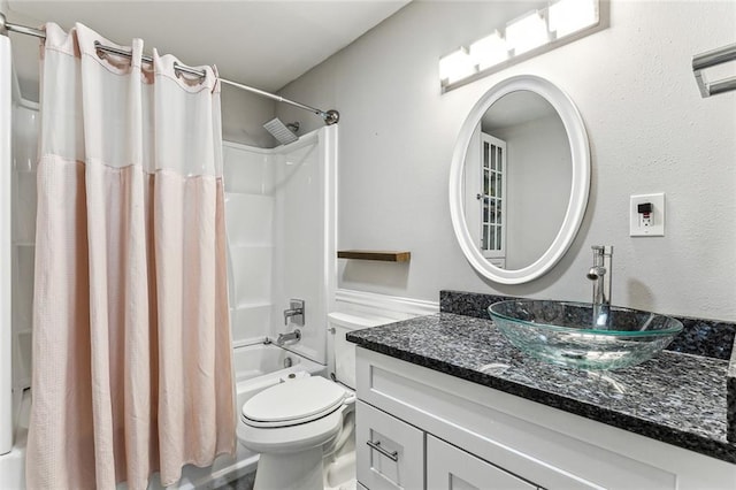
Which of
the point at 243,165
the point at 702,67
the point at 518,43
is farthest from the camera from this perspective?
the point at 243,165

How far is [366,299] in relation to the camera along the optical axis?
191 centimetres

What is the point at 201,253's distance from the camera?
5.01 ft

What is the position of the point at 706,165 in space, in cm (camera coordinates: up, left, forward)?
(21, -90, 93)

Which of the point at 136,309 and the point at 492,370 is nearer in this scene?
the point at 492,370

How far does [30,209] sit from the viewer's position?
5.56 ft

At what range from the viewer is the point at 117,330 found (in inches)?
56.0

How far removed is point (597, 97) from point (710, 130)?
1.01 feet

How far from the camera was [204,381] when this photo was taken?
59.6 inches

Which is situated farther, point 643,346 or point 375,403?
point 375,403

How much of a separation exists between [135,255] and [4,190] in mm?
437

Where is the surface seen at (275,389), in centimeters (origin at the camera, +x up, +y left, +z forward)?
(-66, 42, 161)

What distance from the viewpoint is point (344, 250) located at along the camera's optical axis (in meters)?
2.08

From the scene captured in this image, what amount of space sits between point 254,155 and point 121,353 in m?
1.68

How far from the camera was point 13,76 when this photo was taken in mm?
1437

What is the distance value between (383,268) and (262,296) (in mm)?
1247

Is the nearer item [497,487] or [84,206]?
[497,487]

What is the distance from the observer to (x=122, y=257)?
143 centimetres

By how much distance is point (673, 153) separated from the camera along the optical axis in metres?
0.98

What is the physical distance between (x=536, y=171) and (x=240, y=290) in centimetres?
210

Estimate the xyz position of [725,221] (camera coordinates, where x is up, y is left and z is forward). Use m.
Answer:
(0.06, -0.92, 0.90)

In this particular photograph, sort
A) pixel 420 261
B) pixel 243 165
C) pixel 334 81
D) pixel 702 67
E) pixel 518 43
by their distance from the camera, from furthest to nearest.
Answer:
pixel 243 165
pixel 334 81
pixel 420 261
pixel 518 43
pixel 702 67

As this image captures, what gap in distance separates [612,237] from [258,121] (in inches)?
98.0
